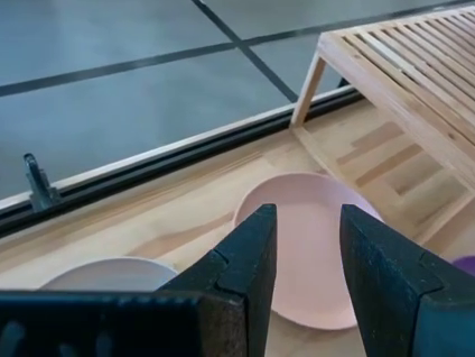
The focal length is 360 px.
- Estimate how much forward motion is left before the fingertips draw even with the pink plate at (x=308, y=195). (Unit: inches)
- 13.7 in
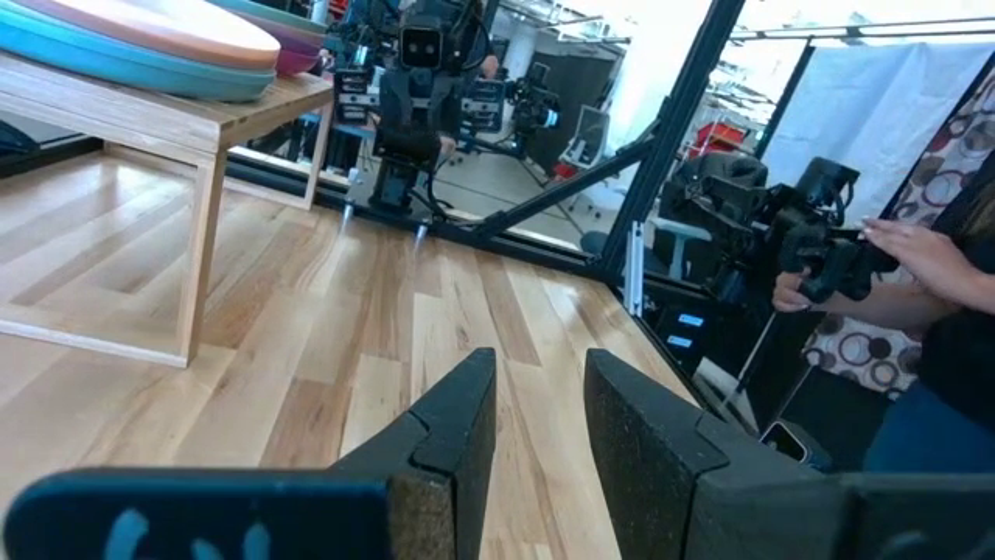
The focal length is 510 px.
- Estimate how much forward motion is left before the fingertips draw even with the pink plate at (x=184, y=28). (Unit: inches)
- 8.6 in
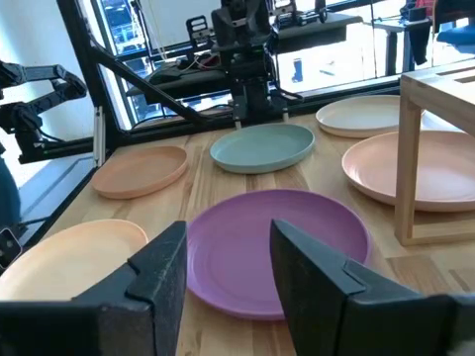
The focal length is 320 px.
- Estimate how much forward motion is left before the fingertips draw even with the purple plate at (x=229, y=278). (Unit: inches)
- 7.2 in
